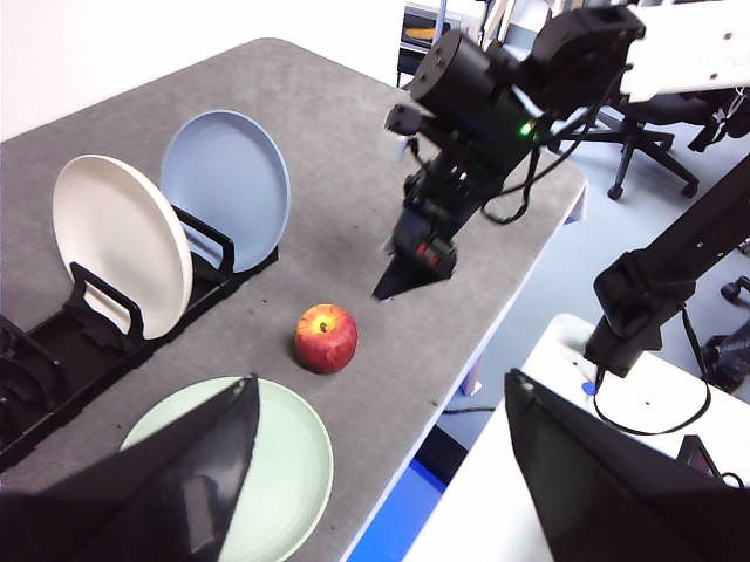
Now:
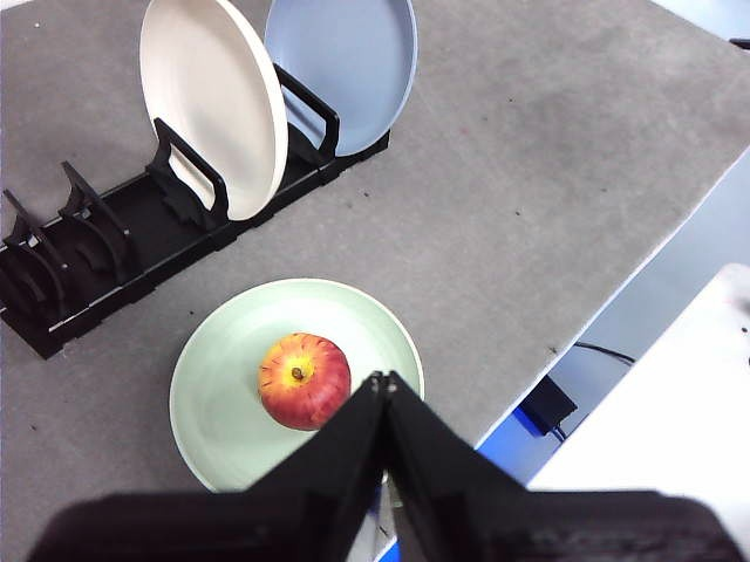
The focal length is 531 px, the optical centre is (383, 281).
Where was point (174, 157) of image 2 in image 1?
[88, 293]
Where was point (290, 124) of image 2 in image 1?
[192, 252]
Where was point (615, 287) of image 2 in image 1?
[475, 345]
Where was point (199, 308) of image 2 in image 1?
[125, 421]
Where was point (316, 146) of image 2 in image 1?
[217, 267]
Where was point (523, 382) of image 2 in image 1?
[414, 434]
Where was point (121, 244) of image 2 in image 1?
[49, 374]
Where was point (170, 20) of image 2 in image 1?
[79, 182]
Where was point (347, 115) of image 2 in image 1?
[239, 238]
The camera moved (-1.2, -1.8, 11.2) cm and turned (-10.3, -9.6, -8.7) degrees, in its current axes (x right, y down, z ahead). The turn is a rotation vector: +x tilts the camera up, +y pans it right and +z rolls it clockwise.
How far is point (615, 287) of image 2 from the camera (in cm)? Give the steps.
Same point in image 1: (475, 345)
Lens distortion: small
Without the rotation = (475, 345) rotated by (10.3, 9.6, 8.7) degrees = (565, 271)
Shift in x = 565 - 615 = -50 px
Pixels from centre = 565 - 383 = 182 px
Depth = (focal length * move right - pixels from centre * move ahead) / shift = (531 * (-1.2) - 182 * 11.2) / (-50) = (-637.2 - 2038.4) / (-50) = -2675.6 / (-50) = 53.5 cm
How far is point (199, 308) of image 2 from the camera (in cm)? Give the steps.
Same point in image 1: (125, 421)
Lens distortion: small
Without the rotation = (125, 421) rotated by (10.3, 9.6, 8.7) degrees = (223, 287)
Shift in x = 223 - 199 = 24 px
Pixels from centre = 223 - 383 = -160 px
Depth = (focal length * move right - pixels from centre * move ahead) / shift = (531 * (-1.2) - (-160) * 11.2) / 24 = (-637.2 - (-1792)) / 24 = 1154.8 / 24 = 48.1 cm
